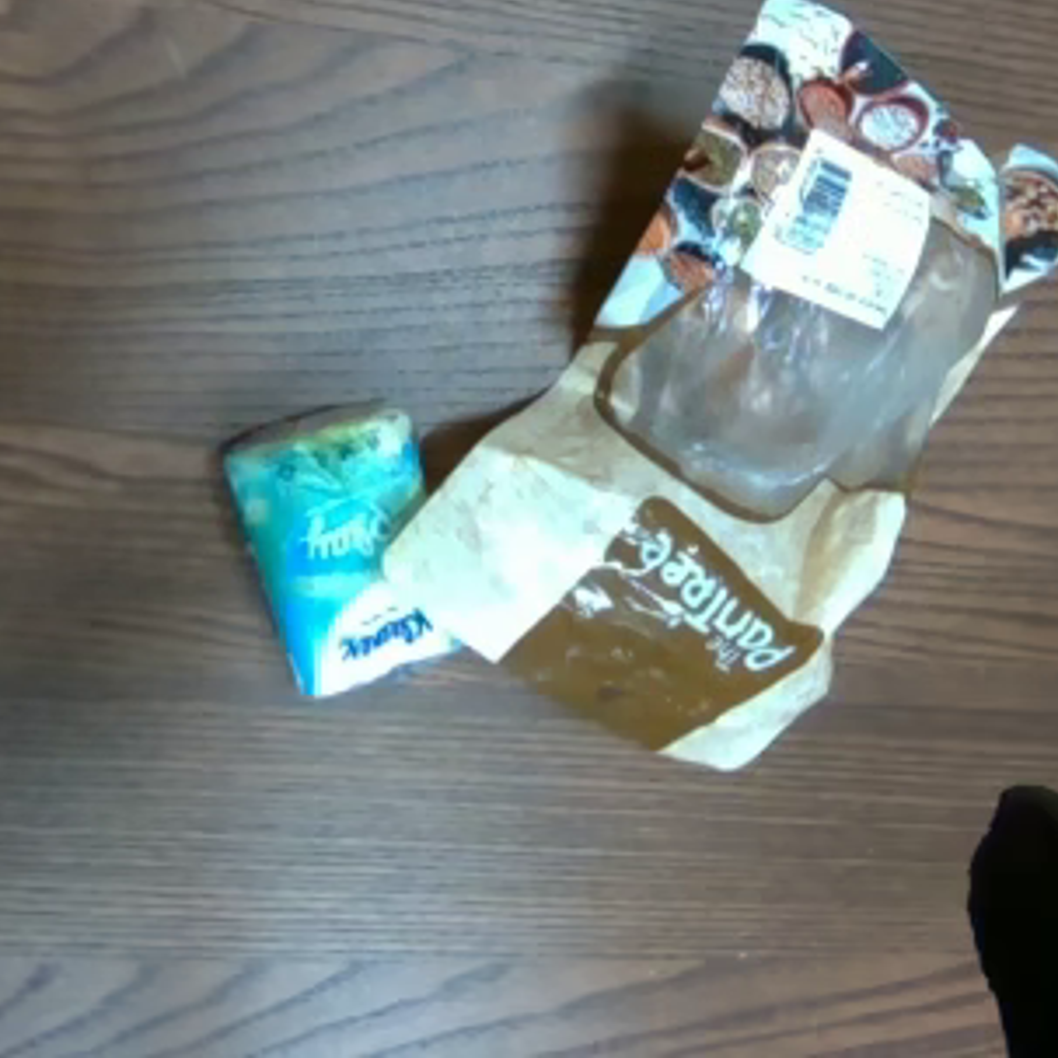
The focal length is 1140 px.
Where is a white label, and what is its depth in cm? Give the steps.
Position in the image: (832, 253)
Edge pixels: (813, 301), (875, 161)
Size in pixels = sqrt((875 - 813)**2 + (301 - 161)**2) = 153 px
True size ~ 3.9 cm
Depth = focal length * true size / size in pixels = 1140 * 3.9 / 153 = 29.1 cm
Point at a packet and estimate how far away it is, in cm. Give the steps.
Position in the image: (647, 546)
Edge pixels: (555, 696), (948, 119)
Size in pixels = sqrt((948 - 555)**2 + (696 - 119)**2) = 698 px
True size ~ 18.8 cm
Depth = focal length * true size / size in pixels = 1140 * 18.8 / 698 = 30.7 cm
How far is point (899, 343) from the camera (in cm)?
31.6
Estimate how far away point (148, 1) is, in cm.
31.7
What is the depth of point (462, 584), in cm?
30.6
